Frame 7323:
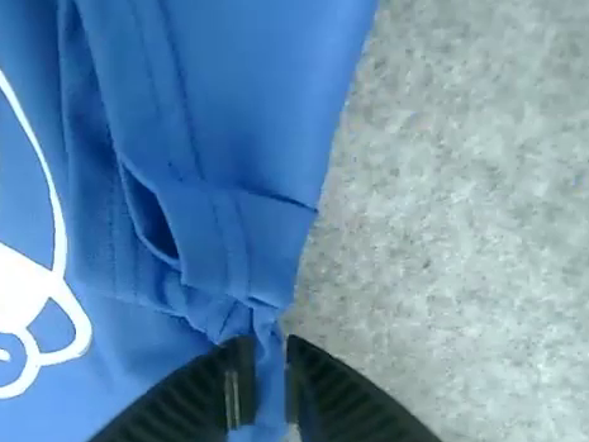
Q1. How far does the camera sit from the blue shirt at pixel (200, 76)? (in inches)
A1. 5.3

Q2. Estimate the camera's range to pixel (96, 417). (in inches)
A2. 6.6

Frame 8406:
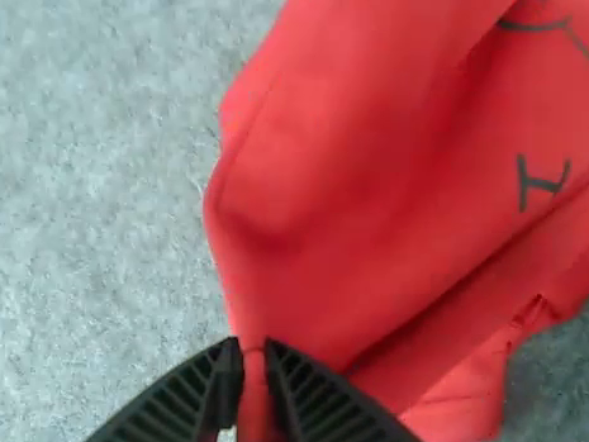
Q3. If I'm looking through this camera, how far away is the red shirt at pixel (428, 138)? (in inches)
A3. 6.1

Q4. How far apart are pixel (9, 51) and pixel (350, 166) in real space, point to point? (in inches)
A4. 10.1

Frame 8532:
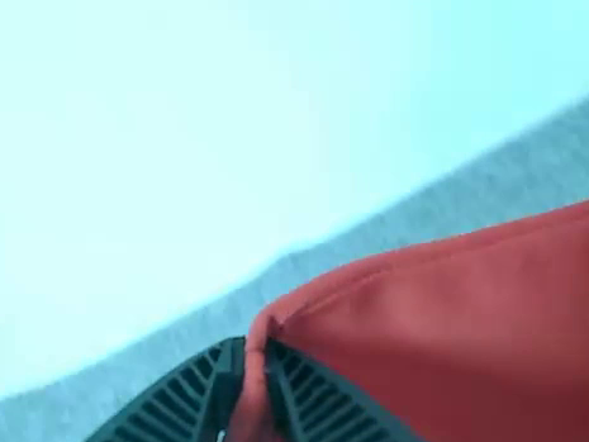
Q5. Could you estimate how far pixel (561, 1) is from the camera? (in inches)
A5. 15.6

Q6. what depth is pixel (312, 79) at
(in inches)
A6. 15.4

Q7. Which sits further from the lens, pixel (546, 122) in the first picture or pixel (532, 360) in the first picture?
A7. pixel (532, 360) in the first picture

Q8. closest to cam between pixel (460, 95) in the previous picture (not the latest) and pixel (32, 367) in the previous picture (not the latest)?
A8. pixel (460, 95) in the previous picture (not the latest)

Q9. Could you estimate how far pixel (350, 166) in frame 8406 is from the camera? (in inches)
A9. 6.0

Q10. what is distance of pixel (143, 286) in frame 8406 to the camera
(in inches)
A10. 11.4

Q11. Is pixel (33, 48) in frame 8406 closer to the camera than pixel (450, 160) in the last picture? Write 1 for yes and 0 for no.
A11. 1

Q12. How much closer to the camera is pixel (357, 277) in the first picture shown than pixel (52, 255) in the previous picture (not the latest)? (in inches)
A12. 5.0

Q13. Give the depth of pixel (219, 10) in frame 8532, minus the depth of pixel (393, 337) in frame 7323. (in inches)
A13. 6.3

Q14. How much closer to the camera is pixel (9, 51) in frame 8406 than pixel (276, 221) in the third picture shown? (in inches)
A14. 5.8

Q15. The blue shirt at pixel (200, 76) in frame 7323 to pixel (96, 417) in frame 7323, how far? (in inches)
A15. 4.1

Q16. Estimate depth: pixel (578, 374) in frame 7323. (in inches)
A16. 7.7

